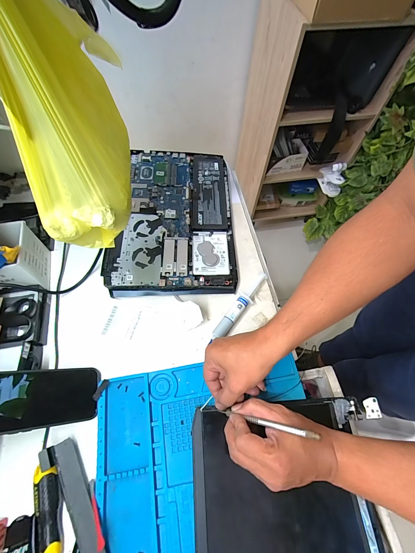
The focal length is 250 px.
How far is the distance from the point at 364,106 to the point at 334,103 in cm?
11.2

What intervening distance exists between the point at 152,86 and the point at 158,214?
93.8 centimetres

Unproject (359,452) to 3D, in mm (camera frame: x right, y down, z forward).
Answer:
(182, 210, 304)

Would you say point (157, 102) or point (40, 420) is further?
point (157, 102)

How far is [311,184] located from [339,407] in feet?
3.90

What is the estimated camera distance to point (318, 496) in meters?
0.34

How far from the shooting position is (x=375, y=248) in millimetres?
296

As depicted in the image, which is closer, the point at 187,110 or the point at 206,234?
the point at 206,234

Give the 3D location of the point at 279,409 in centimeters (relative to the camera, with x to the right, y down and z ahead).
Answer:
(9.6, 17.7, 33.9)

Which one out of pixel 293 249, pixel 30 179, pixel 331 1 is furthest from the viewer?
pixel 293 249

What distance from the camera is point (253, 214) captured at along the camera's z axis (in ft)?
4.46

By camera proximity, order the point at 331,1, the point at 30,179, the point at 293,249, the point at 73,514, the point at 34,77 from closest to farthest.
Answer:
1. the point at 34,77
2. the point at 30,179
3. the point at 73,514
4. the point at 331,1
5. the point at 293,249

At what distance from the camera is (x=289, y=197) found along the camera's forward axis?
136.8cm

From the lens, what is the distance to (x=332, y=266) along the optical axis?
319 mm

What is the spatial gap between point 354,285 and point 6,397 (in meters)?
0.46

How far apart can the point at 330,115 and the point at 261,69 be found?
30.6 cm

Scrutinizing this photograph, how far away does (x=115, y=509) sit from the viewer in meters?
0.34

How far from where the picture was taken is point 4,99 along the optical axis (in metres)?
0.19

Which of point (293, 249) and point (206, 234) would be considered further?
point (293, 249)

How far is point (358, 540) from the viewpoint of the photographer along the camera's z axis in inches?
12.81

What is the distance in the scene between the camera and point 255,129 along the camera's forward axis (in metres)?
1.06

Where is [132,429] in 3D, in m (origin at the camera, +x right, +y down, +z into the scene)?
(-0.113, 0.229, 0.380)

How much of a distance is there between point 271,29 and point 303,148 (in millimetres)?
444
